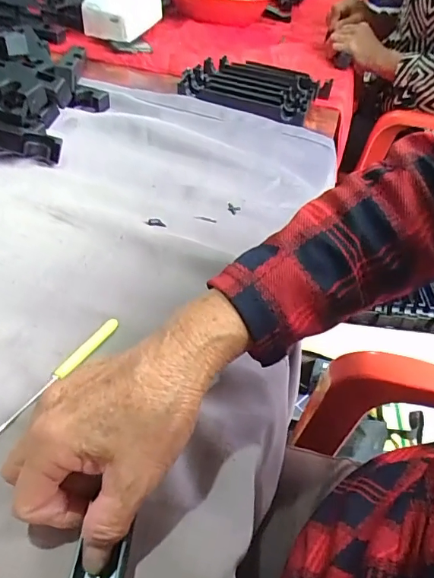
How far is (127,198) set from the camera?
49.8cm

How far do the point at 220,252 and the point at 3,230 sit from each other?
209mm

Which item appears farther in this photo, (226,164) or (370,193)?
(226,164)

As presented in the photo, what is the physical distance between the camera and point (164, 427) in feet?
0.72

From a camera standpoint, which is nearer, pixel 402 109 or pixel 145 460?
pixel 145 460

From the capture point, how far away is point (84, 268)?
0.42 m

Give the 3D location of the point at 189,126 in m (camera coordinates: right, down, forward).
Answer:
(-0.036, -0.216, 0.599)

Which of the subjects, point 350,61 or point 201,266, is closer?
point 201,266

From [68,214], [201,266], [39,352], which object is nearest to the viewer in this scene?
[39,352]

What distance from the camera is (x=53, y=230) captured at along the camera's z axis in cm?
44.6

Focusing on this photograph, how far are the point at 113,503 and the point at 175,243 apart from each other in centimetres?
26.1

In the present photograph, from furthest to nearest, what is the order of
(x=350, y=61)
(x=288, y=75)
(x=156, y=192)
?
1. (x=350, y=61)
2. (x=288, y=75)
3. (x=156, y=192)

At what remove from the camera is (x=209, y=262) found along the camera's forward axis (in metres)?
0.42

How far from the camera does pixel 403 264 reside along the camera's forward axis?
0.889ft

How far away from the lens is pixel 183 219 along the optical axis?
47.7 centimetres

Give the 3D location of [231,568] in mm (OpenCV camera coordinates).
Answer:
(8, 158, 252)

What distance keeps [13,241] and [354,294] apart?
0.32 m

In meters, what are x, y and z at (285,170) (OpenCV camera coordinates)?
(0.087, -0.150, 0.569)

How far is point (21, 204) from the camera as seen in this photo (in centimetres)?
47.0

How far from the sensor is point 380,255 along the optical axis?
25.7cm

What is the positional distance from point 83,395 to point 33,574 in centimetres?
10.4

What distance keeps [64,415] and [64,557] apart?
3.49 inches
